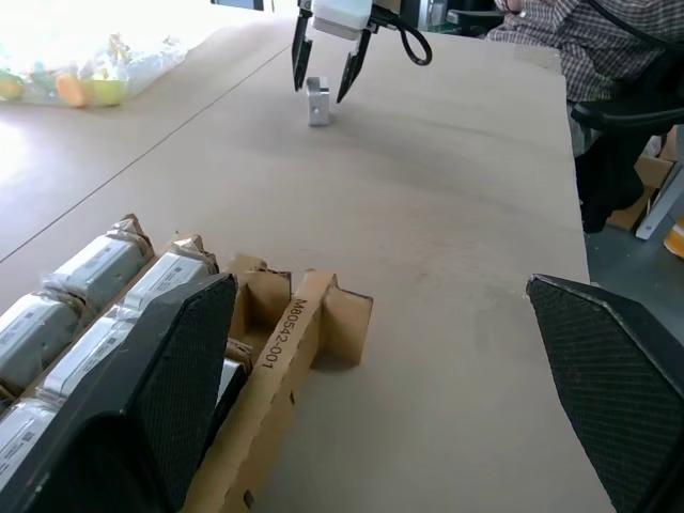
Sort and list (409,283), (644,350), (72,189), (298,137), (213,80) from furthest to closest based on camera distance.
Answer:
1. (213,80)
2. (298,137)
3. (72,189)
4. (409,283)
5. (644,350)

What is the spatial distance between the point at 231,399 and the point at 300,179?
0.738ft

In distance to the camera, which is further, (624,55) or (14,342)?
(624,55)

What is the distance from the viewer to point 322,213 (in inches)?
12.98

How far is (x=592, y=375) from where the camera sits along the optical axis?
0.251ft

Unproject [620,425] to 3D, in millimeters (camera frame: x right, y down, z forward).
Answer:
(47, 28, 69)

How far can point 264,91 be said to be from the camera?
0.49 meters

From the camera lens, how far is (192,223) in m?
0.32

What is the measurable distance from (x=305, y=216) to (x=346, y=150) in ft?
0.34

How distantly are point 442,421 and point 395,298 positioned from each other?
0.271 feet

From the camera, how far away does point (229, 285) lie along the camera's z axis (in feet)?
0.32

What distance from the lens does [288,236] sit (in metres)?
0.31

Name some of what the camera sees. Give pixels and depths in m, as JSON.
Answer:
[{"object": "cardboard tray", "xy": [279, 357], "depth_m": 0.194}]

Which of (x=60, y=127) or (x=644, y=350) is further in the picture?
(x=60, y=127)

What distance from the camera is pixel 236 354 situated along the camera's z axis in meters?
0.18

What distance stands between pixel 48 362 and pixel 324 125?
12.70 inches

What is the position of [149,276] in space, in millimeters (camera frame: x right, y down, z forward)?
(-97, 9, 212)

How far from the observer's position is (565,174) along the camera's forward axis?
14.65 inches
